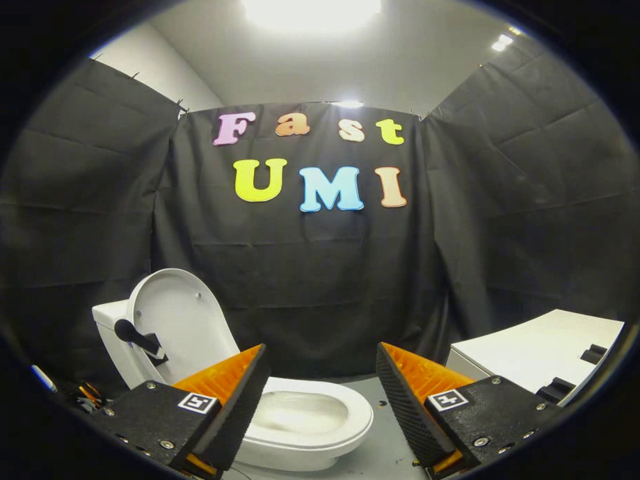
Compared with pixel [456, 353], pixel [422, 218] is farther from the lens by 98 centimetres.
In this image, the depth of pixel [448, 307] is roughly 97 centimetres.
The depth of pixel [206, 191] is 122 centimetres.
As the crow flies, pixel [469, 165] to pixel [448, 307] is 88 centimetres.
